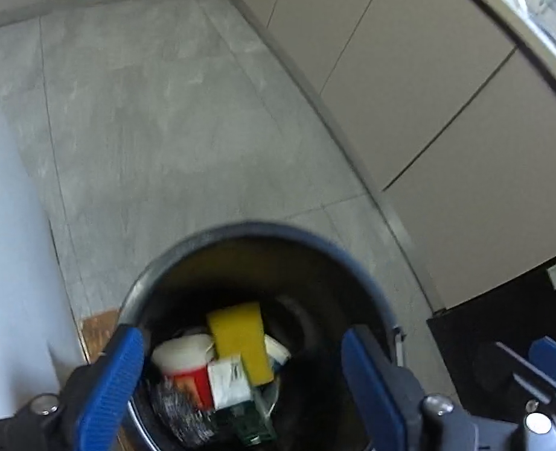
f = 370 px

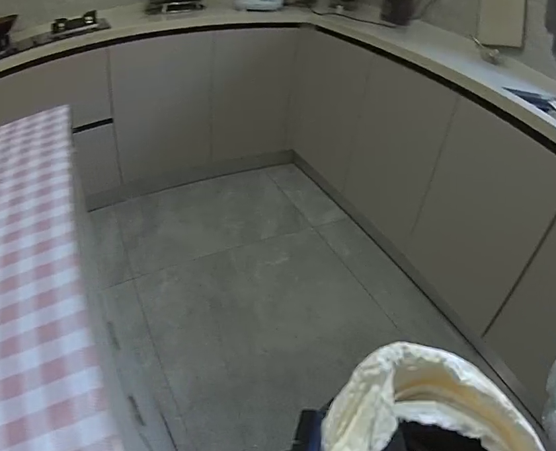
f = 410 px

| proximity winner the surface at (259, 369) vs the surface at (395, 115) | surface at (259, 369) |
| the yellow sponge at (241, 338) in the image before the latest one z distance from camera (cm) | 41.7 |
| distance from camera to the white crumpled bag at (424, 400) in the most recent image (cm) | 10.1 |
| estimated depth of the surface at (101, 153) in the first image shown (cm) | 104.2 |
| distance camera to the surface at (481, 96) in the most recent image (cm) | 98.9 |
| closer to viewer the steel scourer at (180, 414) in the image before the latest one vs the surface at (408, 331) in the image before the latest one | steel scourer at (180, 414) in the image before the latest one |
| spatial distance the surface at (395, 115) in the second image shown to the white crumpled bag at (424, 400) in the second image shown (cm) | 137.5 |
